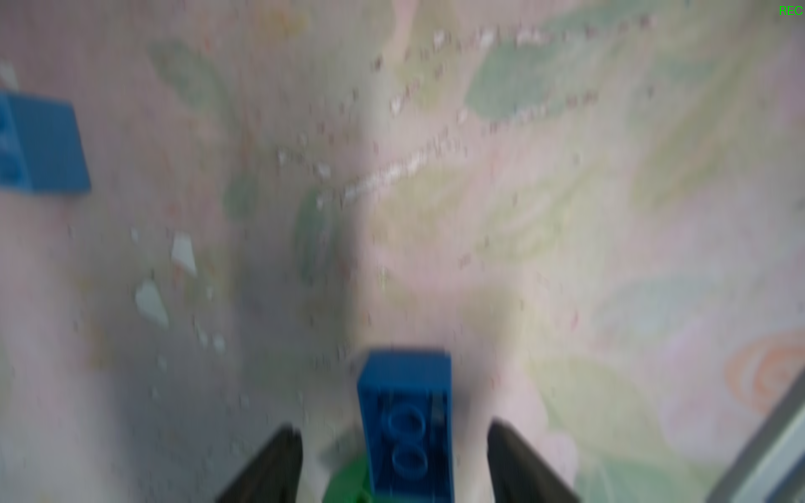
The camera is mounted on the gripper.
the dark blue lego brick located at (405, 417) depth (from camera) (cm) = 10
